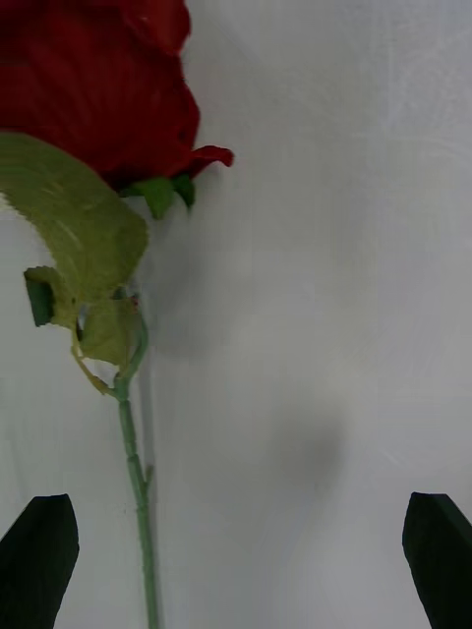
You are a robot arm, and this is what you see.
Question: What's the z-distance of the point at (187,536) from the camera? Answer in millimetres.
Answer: 197 mm

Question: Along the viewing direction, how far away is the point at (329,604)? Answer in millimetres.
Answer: 186 mm

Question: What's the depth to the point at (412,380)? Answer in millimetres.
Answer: 145 mm

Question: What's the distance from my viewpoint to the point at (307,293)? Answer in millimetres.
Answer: 146 mm

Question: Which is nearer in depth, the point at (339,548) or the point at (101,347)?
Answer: the point at (101,347)

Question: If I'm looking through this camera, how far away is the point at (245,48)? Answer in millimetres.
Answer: 128 mm

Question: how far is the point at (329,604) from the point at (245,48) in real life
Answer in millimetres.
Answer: 241 mm

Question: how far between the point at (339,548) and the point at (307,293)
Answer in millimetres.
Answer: 120 mm

